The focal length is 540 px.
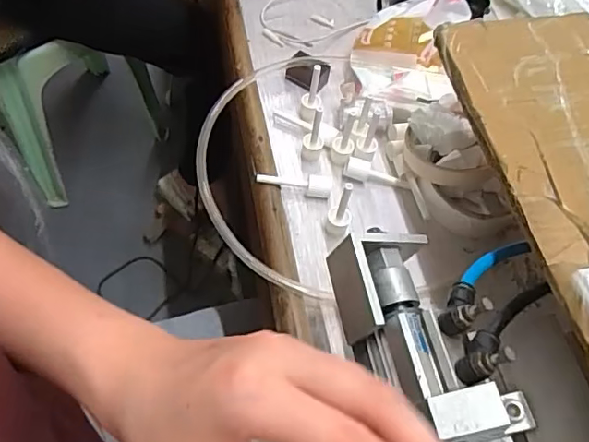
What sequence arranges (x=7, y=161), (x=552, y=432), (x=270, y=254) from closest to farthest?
(x=552, y=432) < (x=270, y=254) < (x=7, y=161)

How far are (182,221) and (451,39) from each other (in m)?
0.893

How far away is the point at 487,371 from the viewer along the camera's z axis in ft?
0.970

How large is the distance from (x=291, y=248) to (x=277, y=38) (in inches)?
9.97

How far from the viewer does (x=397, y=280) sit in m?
0.351

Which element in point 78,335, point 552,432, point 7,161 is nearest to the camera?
point 78,335

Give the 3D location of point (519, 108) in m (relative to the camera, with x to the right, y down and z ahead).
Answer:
(0.152, -0.079, 0.361)

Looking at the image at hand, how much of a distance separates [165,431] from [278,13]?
48.8 centimetres

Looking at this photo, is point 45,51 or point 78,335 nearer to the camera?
point 78,335

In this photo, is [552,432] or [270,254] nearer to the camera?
[552,432]

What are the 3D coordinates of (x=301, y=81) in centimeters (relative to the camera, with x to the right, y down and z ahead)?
(0.6, -14.4, 52.9)

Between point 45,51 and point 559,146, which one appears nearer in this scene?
point 559,146

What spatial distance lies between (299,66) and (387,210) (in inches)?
6.62

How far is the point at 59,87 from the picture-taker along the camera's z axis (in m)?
1.431

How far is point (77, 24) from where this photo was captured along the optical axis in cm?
89.2

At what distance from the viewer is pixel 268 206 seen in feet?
1.488

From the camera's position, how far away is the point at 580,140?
351 mm

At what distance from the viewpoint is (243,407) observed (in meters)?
0.197

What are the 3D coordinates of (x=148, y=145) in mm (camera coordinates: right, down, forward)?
(-381, -203, 1362)

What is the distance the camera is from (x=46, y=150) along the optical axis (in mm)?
1085

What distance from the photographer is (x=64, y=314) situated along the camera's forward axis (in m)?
0.271

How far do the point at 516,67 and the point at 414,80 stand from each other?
4.88 inches

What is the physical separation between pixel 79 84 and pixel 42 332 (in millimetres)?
1327
